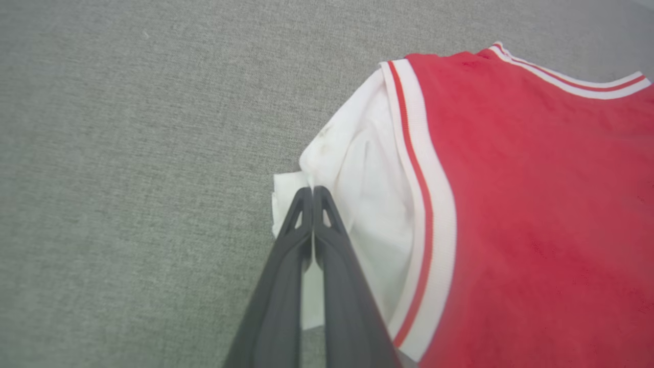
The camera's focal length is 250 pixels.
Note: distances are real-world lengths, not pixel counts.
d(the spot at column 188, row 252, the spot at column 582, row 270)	8 inches
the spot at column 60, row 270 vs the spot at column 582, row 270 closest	the spot at column 60, row 270
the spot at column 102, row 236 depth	5 inches
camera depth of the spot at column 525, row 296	5 inches
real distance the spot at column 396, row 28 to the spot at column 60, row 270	9 inches
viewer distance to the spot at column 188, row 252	5 inches
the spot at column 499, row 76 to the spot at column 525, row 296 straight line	5 inches
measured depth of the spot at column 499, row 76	6 inches
